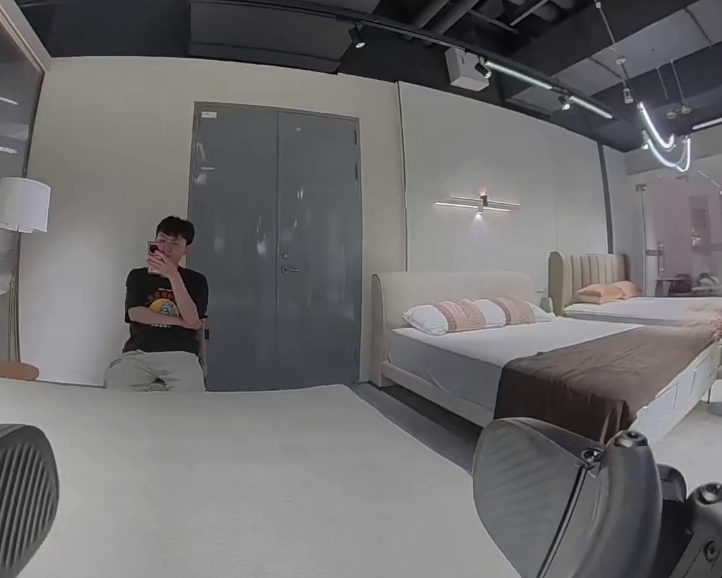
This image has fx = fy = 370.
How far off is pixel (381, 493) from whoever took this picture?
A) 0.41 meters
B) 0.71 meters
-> B
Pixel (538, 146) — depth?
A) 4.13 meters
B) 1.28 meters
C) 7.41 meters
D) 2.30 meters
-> A
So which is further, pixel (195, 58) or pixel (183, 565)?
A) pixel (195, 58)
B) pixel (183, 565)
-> A
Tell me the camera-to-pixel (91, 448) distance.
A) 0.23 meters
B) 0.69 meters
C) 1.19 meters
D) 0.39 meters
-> B
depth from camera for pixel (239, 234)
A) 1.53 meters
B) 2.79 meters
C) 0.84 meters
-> B
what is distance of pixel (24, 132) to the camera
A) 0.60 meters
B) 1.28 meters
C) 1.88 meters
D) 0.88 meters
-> C
